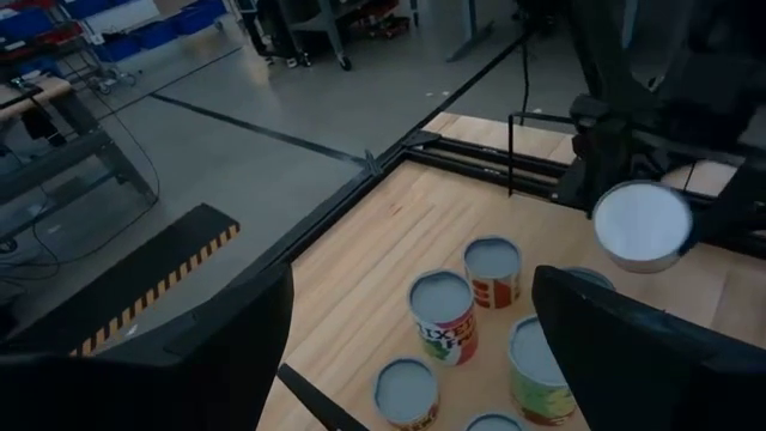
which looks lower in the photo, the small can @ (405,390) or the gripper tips the small can @ (405,390)
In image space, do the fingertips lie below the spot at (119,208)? yes
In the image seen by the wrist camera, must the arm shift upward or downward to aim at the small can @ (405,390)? down
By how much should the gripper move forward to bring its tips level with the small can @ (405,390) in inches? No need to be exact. 8
